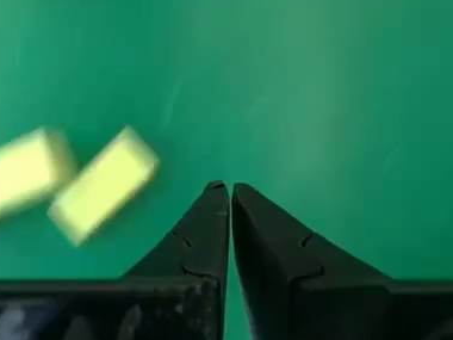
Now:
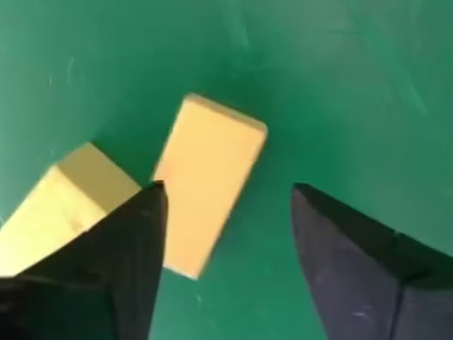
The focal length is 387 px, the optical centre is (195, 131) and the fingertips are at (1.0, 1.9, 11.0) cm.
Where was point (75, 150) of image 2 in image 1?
[52, 129]
